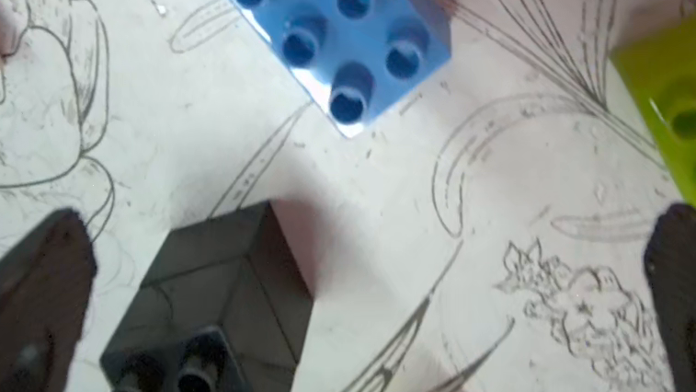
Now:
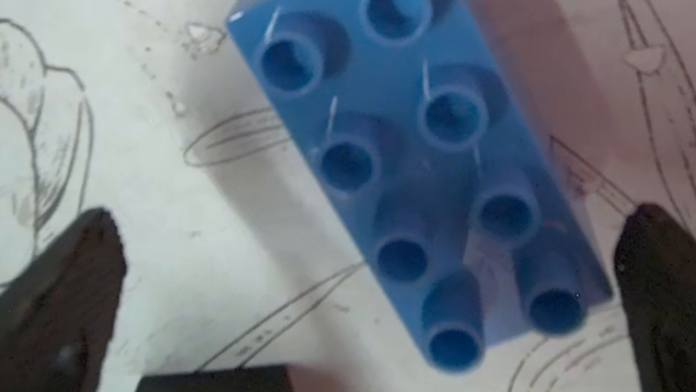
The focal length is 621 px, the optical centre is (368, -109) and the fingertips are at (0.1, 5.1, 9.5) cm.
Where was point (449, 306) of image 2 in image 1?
[339, 81]
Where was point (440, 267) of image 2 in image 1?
[328, 55]
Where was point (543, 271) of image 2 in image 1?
[387, 38]
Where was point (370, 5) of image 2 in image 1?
out of view
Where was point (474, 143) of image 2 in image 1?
out of view
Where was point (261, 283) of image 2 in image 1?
[240, 136]
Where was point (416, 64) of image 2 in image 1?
out of view
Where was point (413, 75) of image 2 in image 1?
out of view
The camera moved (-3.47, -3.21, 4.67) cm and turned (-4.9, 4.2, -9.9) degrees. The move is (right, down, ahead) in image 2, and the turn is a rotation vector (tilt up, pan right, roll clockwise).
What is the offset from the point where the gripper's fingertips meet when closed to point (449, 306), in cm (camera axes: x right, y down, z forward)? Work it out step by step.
Match in image 1: (339, 81)
Lens distortion: small
Corrected for the turn = (339, 81) rotated by (4.9, -4.2, 9.9) degrees = (267, 14)
Parallax in y = 14 - 306 = -292 px
Pixels from centre = 14 - (-109) = 123 px
Depth = (focal length * move down - pixels from centre * move ahead) / parallax = (621 * (-3.21) - 123 * 4.67) / (-292) = (-1993.41 - 574.41) / (-292) = -2567.82 / (-292) = 8.8 cm
Right of the camera: about 1.1 cm
Down from the camera: about 5.5 cm
From the fingertips = (right, down, depth) - fingertips = (1.1, 5.5, 8.8) - (0.1, 5.1, 9.5) = (1.0, 0.4, -0.7) cm
Between the fingers? yes
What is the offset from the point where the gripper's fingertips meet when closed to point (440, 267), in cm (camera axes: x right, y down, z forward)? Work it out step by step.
Match in image 1: (328, 55)
Lens distortion: small
Corrected for the turn = (328, 55) rotated by (4.9, -4.2, 9.9) degrees = (260, -12)
Parallax in y = -12 - 267 = -279 px
Pixels from centre = -12 - (-109) = 97 px
Depth = (focal length * move down - pixels from centre * move ahead) / parallax = (621 * (-3.21) - 97 * 4.67) / (-279) = (-1993.41 - 452.99) / (-279) = -2446.4 / (-279) = 8.8 cm
Right of the camera: about 1.0 cm
Down from the camera: about 4.9 cm
From the fingertips = (right, down, depth) - fingertips = (1.0, 4.9, 8.8) - (0.1, 5.1, 9.5) = (0.9, -0.2, -0.7) cm
Between the fingers? yes
